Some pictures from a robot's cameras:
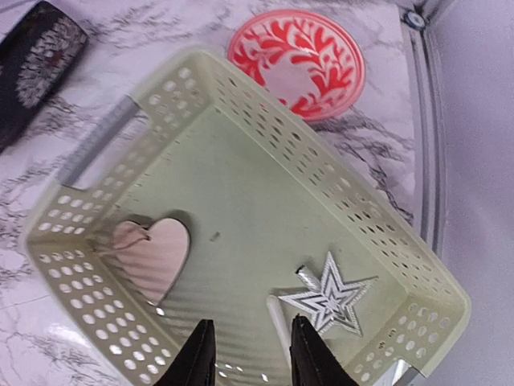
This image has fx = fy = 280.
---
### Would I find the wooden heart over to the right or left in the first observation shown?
left

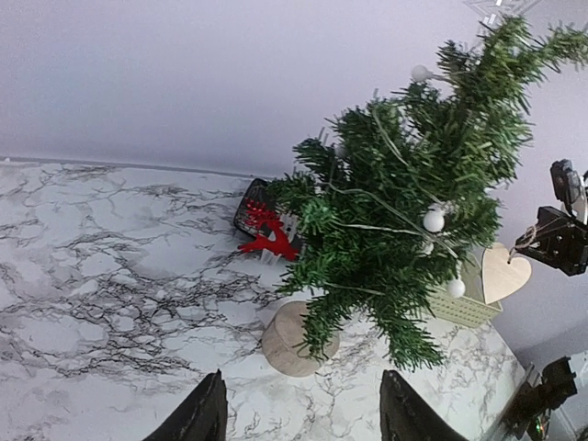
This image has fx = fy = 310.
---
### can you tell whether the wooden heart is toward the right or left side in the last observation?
right

